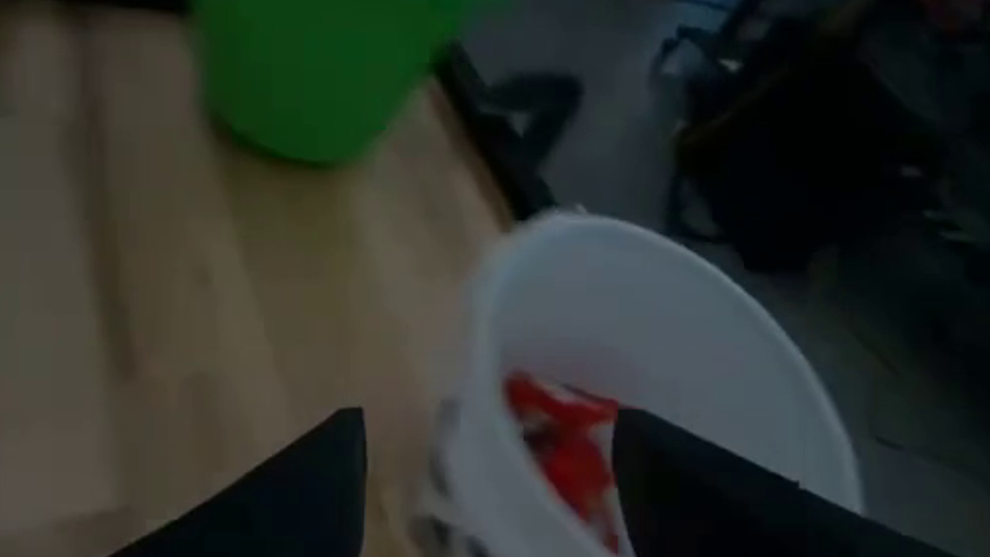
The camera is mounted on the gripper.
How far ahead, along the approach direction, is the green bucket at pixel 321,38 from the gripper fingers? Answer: approx. 21.1 cm
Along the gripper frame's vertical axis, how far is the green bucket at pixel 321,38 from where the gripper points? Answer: up by 7.6 cm
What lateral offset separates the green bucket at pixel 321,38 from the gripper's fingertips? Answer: left by 6.0 cm
